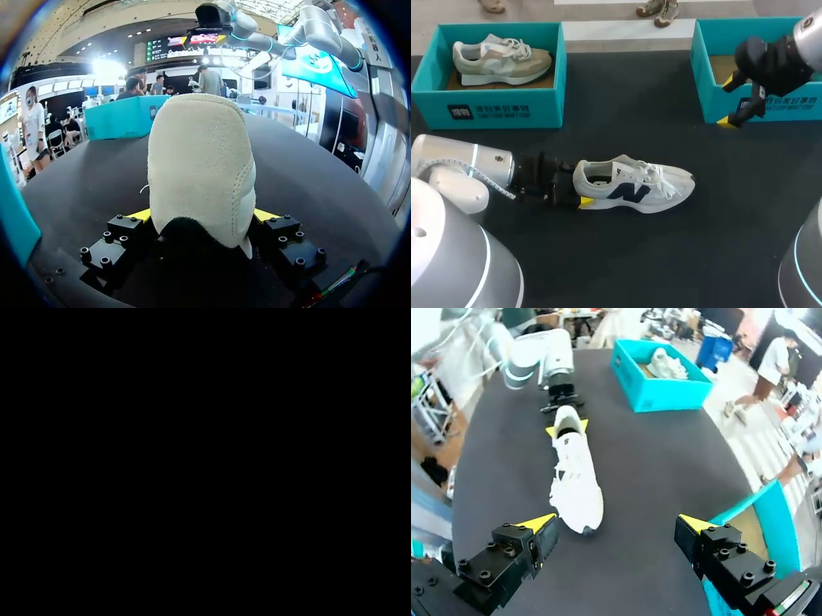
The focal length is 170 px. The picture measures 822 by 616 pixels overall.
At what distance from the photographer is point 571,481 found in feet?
1.01

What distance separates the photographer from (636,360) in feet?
2.37

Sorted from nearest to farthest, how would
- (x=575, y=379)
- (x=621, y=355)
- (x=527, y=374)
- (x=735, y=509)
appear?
1. (x=735, y=509)
2. (x=527, y=374)
3. (x=621, y=355)
4. (x=575, y=379)

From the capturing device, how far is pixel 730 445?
167.8 centimetres

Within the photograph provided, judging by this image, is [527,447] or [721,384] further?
[721,384]

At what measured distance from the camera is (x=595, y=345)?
3.763ft

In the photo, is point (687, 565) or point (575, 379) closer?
point (687, 565)

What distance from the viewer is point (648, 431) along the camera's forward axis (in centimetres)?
50.8

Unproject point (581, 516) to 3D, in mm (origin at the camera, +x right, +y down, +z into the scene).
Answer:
(-67, 104, 299)

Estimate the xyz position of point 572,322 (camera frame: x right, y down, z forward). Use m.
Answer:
(-0.782, -2.435, 2.057)

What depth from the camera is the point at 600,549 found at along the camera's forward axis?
0.33 m

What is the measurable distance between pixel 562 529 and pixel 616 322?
1452 mm

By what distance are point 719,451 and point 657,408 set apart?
271 mm

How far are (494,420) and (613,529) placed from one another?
538 millimetres

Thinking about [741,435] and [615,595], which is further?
[741,435]

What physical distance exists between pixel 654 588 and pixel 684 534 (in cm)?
31.4

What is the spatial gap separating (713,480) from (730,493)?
82mm

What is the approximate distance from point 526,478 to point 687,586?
49.2cm

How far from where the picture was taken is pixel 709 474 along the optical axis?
45.5 centimetres

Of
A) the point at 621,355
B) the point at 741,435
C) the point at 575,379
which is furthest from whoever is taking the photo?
the point at 741,435

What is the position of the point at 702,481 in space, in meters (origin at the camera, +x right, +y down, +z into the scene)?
(0.255, 0.058, 0.441)

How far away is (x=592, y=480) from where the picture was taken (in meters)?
0.32

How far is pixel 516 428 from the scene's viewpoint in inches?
18.07
